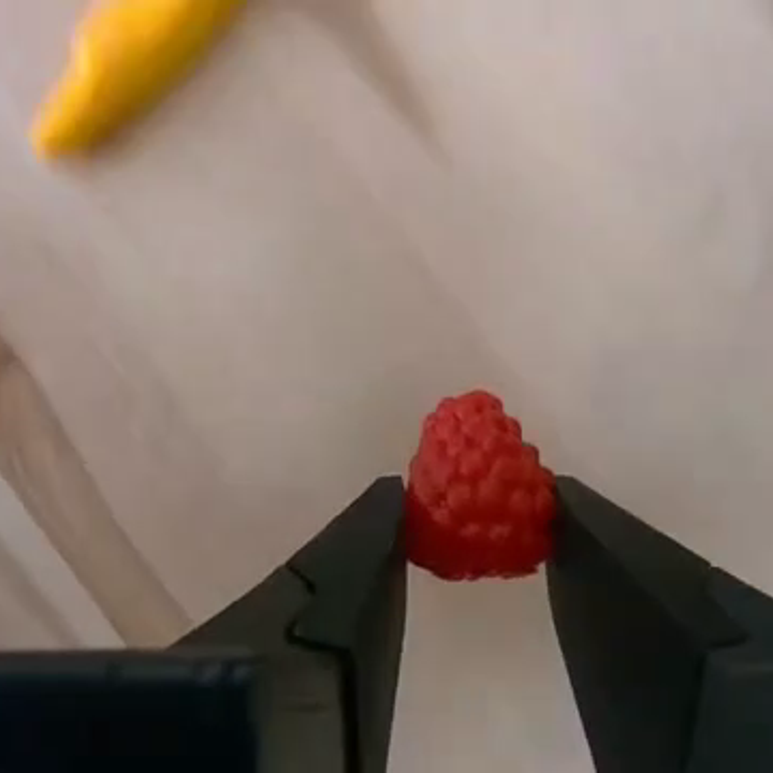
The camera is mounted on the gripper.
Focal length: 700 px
What would you say the width of the red raspberry @ [477, 494] is?
0.8 in

How much distance separates the camera from the red raspberry @ [477, 494]?
3.8 in

